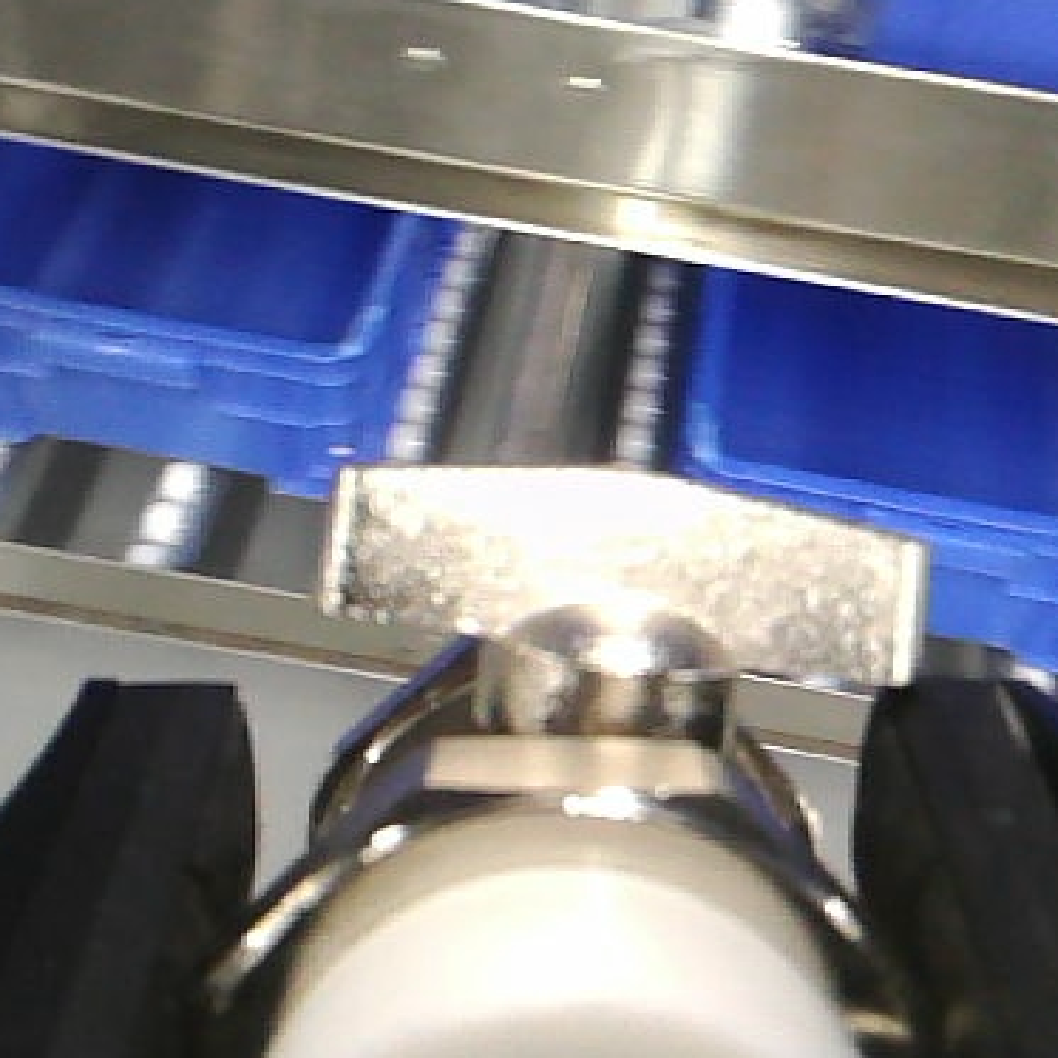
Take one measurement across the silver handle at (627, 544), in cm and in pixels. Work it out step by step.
Real size ≈ 1.3 cm
Endpoints: (616, 654), (635, 471)
Size in the image = √((635 - 616)² + (654 - 471)²) = 184 px
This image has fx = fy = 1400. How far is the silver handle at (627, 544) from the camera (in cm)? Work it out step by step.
Distance from the camera = focal length · real size / size in the image = 1400 · 1.3 / 184 = 9.9 cm
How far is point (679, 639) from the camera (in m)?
0.10
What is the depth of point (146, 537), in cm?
107.2
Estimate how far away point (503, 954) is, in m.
0.09
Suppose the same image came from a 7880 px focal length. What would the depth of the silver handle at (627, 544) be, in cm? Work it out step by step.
Distance from the camera = focal length · real size / size in the image = 7880 · 1.3 / 184 = 55.7 cm
